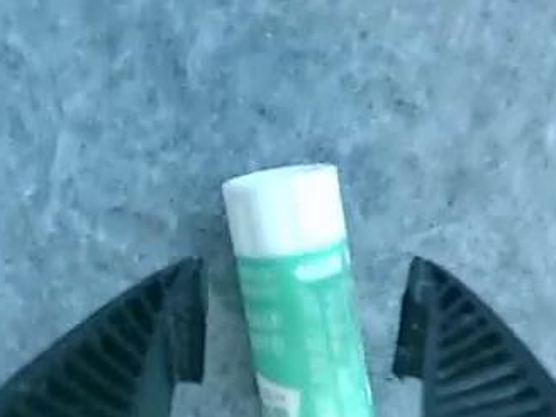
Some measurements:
<question>Tell me how far into the scene the green glue stick at pixel (302,353) sits, measured from the camera. Round it. Tell me briefly.</question>
<answer>Around 13 cm.</answer>
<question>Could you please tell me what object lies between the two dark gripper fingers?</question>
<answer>A green-and-white glue stick</answer>
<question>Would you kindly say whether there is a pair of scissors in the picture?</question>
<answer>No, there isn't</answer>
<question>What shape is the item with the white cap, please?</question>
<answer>It is a long, narrow cylinder with a flat end.</answer>
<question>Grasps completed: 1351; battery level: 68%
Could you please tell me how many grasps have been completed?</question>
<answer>1351 grasps</answer>
